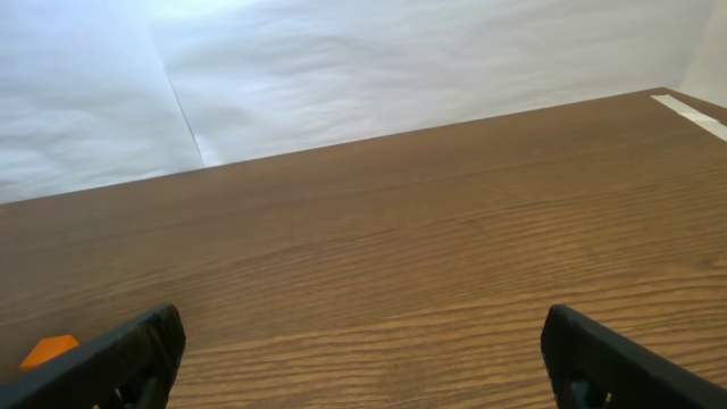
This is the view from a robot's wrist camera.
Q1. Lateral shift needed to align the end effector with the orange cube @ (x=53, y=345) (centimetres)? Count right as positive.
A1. -26.1

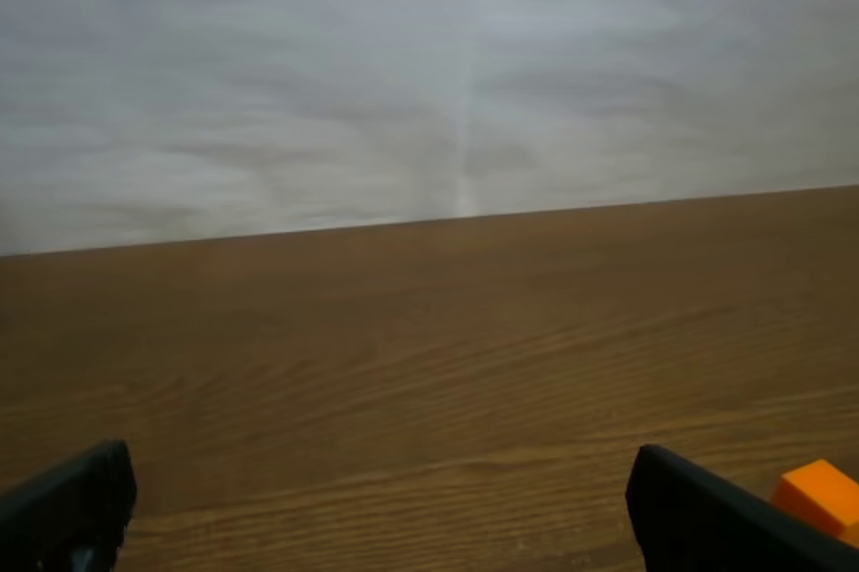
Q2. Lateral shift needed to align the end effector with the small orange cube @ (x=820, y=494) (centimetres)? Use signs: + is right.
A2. 18.5

